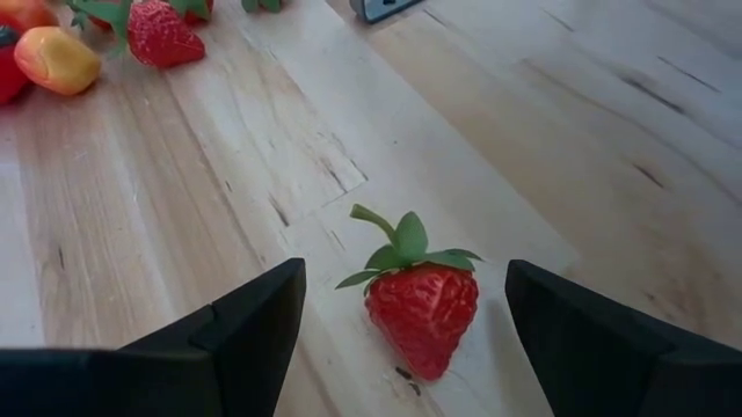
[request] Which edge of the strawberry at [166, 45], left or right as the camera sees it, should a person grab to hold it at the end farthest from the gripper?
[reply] left
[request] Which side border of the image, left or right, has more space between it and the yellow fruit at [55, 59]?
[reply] right
